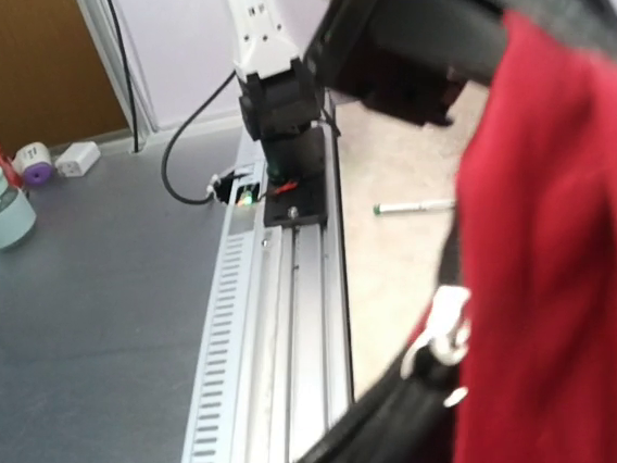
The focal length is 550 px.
Query: 250 millimetres: is the spot at pixel (x=230, y=291) farther than that from the camera? Write 1 for yes and 0 for no.
Result: 1
Query: Calculate the distance from the spot at pixel (x=379, y=258) to the spot at pixel (x=296, y=414). Use mm.
Result: 179
Query: What depth would a depth sensor at the camera report for the spot at pixel (x=379, y=258)? Use mm.
Result: 527
Query: quick check: the spot at pixel (x=262, y=48) or the spot at pixel (x=193, y=57) closer to cam?
Result: spot at pixel (x=262, y=48)
Query: hey which is further back, the spot at pixel (x=511, y=209) or the spot at pixel (x=141, y=299)
Result: spot at pixel (x=141, y=299)
Query: Would the spot at pixel (x=296, y=414) be more than 200 millimetres from the camera in this shot? Write 1 for yes and 0 for no.
Result: 1
